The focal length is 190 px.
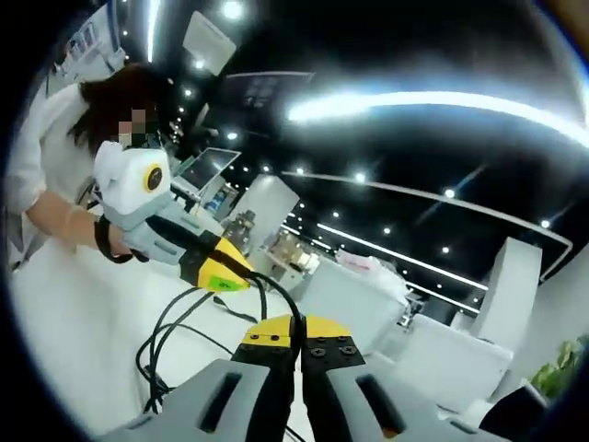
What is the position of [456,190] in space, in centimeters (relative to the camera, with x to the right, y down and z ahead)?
(225.1, -47.1, 220.1)

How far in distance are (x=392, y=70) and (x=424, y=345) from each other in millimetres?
2227

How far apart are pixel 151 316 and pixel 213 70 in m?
3.408

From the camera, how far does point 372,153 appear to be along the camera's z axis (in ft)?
9.381

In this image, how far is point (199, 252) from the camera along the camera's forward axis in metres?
0.167

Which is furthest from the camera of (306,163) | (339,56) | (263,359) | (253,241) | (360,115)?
(253,241)

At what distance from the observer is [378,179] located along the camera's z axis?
327.0 cm

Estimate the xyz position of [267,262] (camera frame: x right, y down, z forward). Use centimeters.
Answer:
(-76.9, 84.7, 392.5)

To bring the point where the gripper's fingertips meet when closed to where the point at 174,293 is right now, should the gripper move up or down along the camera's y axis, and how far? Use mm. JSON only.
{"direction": "down", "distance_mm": 87}

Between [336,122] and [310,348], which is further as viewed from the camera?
[336,122]

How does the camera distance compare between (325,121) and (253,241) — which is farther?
(253,241)

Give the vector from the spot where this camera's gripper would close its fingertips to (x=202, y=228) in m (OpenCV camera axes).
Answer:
(-0.123, -0.048, 0.065)

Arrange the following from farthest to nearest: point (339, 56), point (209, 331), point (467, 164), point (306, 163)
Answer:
point (306, 163) → point (467, 164) → point (339, 56) → point (209, 331)

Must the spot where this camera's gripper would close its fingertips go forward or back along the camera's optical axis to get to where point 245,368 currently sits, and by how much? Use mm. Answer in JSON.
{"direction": "back", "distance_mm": 77}

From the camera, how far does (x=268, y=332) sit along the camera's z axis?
8.0cm

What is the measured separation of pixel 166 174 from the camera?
15.7 cm

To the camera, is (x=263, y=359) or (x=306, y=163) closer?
(x=263, y=359)

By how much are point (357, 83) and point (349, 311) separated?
7.484 ft

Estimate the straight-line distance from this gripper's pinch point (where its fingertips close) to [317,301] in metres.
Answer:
0.707

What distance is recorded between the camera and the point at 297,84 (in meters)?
0.661

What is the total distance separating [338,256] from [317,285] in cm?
20.6

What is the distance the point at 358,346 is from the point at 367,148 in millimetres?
2896

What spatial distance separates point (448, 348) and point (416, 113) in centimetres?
235.7

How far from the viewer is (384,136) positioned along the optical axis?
7.933ft

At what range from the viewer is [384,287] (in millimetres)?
622

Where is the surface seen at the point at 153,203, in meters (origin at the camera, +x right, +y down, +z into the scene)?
(-0.151, -0.019, 0.151)

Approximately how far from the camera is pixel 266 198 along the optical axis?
204.53 inches
